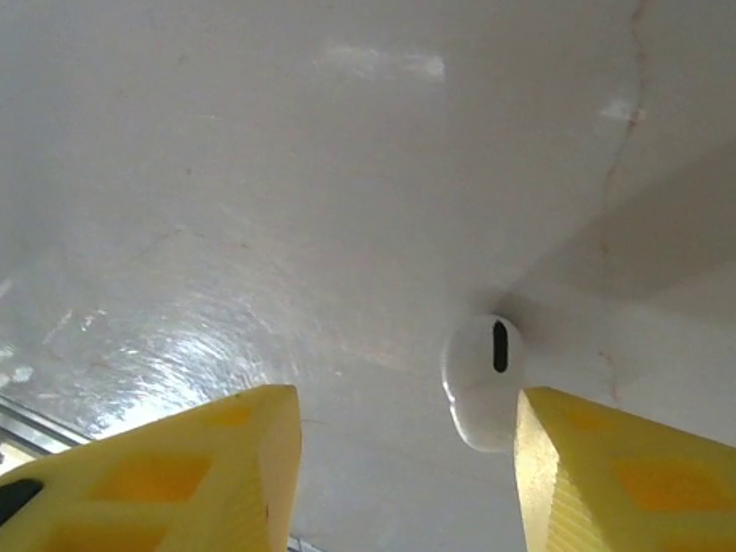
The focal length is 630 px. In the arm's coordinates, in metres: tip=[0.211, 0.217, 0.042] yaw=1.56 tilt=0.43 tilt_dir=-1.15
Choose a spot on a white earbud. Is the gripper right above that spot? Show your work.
White earbud: pixel (482, 359)
Where the gripper would land: (467, 291)
Error right in the image ≈ 0.006 m
Error up in the image ≈ -0.008 m
Image right, in the arm's axes = (cos(yaw), sin(yaw)) = (cos(1.56), sin(1.56)) = (0.011, 1.000)
Image up, in the arm's axes = (-sin(yaw), cos(yaw)) = (-1.000, 0.011)
Move = error right · image right + error up · image up = 0.006 · (0.011, 1.000) + (-0.008) · (-1.000, 0.011) = (0.008, 0.006) m
New position = tip + move = (0.211, 0.217) + (0.008, 0.006) = (0.219, 0.223) m
Length of the move = √(0.008² + 0.006²) = 0.010 m
Lined up (within 0.02 m)? 0.010 < 0.02, so yes
